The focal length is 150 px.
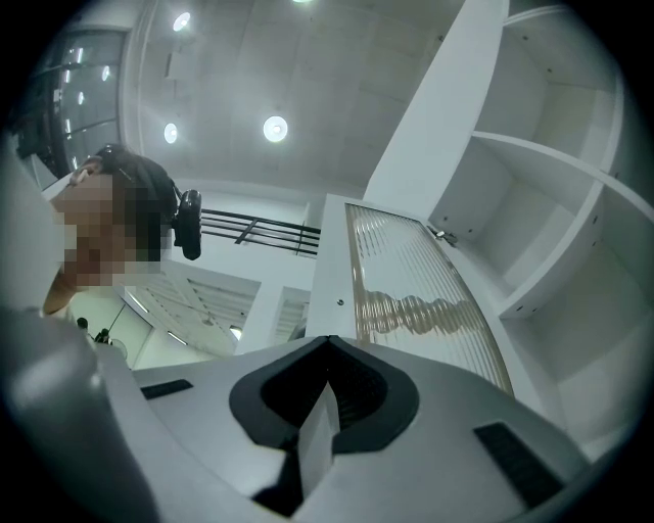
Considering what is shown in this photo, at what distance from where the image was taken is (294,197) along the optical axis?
3.34m

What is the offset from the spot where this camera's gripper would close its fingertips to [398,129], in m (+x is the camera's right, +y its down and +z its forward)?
(0.712, -1.382, 1.096)

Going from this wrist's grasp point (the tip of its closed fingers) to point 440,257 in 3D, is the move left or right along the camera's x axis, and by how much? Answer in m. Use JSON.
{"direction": "right", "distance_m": 0.239}

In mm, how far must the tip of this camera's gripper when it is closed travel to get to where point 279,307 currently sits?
1289

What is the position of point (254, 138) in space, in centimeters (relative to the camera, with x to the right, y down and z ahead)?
(-197.9, -331.1, 330.7)

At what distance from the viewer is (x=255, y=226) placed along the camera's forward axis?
2.20m

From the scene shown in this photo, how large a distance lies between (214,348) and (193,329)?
4.418ft

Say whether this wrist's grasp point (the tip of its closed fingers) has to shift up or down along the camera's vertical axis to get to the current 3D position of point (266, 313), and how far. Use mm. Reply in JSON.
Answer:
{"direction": "down", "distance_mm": 365}

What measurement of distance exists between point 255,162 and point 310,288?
4.29 metres

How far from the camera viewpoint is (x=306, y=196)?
3.32 metres

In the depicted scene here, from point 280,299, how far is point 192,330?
168.60 inches

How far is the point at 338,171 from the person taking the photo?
4.03 meters

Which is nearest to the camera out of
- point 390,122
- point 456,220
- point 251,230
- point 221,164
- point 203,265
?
point 456,220

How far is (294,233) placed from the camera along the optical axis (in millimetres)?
2257

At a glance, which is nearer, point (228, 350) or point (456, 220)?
point (456, 220)

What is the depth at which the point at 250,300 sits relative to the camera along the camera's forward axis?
202.9cm

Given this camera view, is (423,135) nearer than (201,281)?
Yes

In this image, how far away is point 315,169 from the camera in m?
3.98

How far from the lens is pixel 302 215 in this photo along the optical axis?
10.616ft

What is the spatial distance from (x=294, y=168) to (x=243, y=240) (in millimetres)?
3096

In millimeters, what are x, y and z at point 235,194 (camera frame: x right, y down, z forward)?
(-2280, -1629, 3309)

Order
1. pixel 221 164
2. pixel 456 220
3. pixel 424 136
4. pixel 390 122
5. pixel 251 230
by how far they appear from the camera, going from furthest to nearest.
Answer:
1. pixel 221 164
2. pixel 390 122
3. pixel 251 230
4. pixel 424 136
5. pixel 456 220

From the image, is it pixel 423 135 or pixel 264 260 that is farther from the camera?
pixel 264 260

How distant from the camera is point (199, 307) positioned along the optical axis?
7.601ft

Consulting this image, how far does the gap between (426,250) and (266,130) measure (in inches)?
144.09

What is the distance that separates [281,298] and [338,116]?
440.3 cm

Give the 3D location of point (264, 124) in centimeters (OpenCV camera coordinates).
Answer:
(-167.1, -357.1, 308.5)
